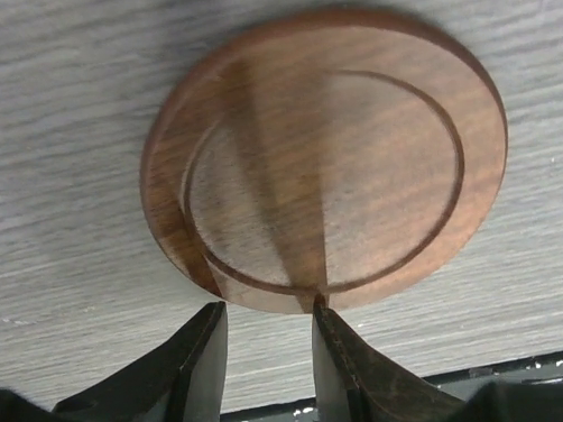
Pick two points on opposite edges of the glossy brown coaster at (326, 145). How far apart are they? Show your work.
Actual span ~ 8.6 cm
Opposite edges: (141, 178), (506, 142)
Span in pixels = sqrt((506 - 141)**2 + (178 - 142)**2) = 367 px
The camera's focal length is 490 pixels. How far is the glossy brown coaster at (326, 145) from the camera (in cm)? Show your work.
Distance = focal length * actual span / span in pixels = 490 * 8.6 / 367 = 11.5 cm
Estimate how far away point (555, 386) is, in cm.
3.4
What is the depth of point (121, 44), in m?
0.095
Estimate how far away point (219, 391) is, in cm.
12.5
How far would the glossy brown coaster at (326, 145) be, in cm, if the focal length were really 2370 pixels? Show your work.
Distance = focal length * actual span / span in pixels = 2370 * 8.6 / 367 = 55.5 cm
